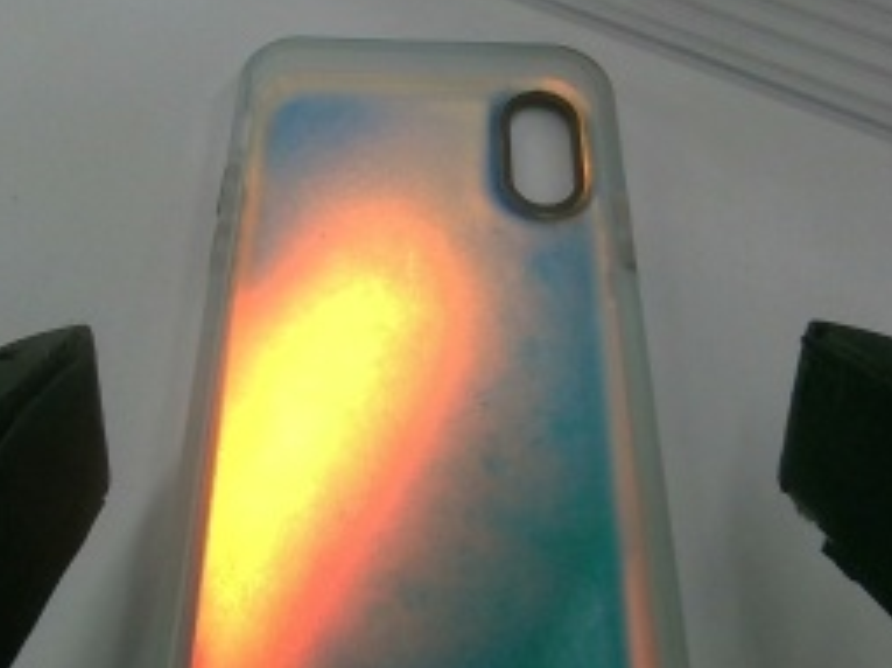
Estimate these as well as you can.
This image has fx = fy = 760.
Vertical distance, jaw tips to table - 1.9 centimetres
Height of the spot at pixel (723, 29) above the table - 0.0 centimetres
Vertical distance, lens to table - 12.3 centimetres
